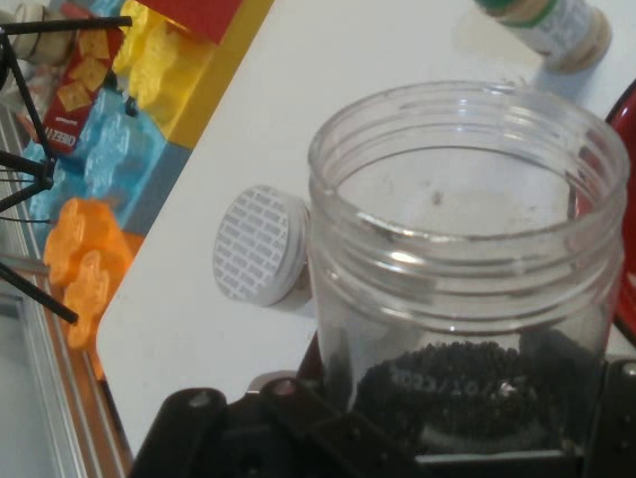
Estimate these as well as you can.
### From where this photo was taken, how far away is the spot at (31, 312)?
around 99.9 centimeters

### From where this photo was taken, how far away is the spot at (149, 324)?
around 65.0 centimeters

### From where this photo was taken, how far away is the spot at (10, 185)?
around 123.8 centimeters

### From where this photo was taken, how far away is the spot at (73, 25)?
around 99.2 centimeters

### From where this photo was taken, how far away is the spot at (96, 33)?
around 102.3 centimeters

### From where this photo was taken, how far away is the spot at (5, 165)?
around 99.2 centimeters

